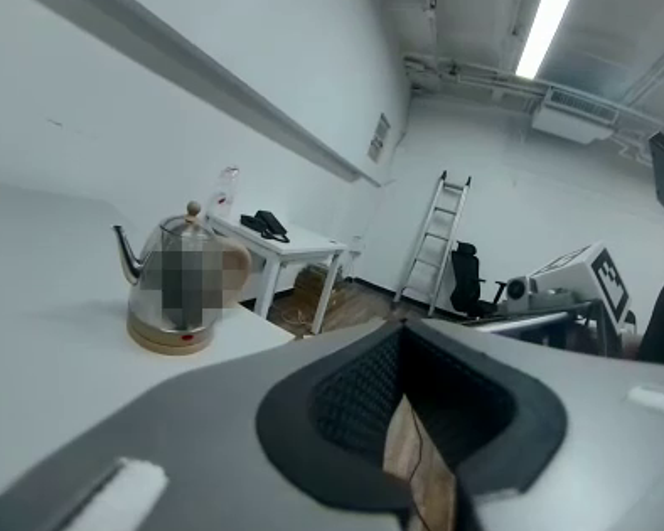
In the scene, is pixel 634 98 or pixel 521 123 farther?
pixel 521 123

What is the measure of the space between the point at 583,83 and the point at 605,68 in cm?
38.5

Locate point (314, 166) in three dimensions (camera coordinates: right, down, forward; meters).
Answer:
(-0.186, -0.870, 2.190)

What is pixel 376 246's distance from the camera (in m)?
3.633

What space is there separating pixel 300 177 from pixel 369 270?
198.9 centimetres

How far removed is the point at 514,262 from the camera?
2.812 metres

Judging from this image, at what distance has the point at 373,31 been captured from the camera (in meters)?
1.654

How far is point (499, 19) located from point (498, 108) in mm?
1513

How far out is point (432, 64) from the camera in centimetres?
228.9

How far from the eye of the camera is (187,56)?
912mm

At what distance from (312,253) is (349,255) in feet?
6.620

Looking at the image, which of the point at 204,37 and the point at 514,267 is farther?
the point at 514,267

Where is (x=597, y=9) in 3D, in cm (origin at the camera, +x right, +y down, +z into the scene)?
(211.0, -208.2, 63.0)

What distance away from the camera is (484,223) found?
291.9 cm

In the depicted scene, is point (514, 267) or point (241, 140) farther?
point (514, 267)

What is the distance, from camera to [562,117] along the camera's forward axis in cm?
181.0

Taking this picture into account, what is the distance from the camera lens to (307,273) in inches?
105.81
